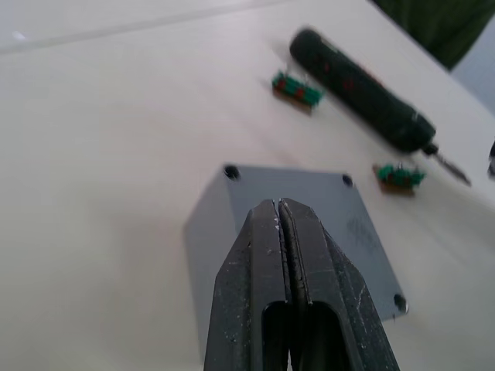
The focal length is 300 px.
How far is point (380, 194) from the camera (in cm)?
27.1
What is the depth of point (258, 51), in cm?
30.4
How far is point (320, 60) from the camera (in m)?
0.30
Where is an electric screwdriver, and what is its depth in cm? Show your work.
Location: (404, 127)
Edges: (370, 125), (394, 96)
Span in pixels = √((394 - 370)² + (125 - 96)²) = 38 px
Real span ≈ 3.6 cm
Distance from the camera = focal length · real span / span in pixels = 300 · 3.6 / 38 = 28.4 cm
